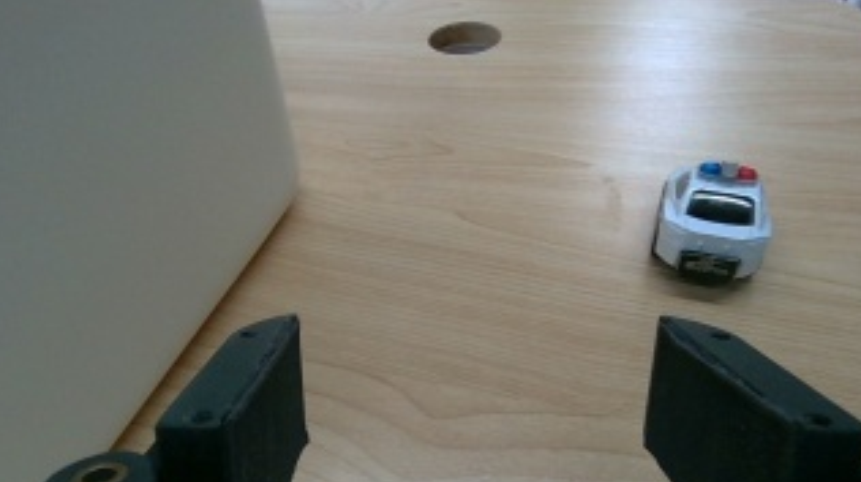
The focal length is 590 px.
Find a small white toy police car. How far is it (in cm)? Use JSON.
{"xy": [712, 224], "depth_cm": 22.2}
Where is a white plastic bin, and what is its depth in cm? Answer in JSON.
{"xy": [25, 243], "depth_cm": 15.7}
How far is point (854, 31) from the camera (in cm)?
36.6
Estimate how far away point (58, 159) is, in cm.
16.1
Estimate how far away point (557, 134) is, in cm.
31.9
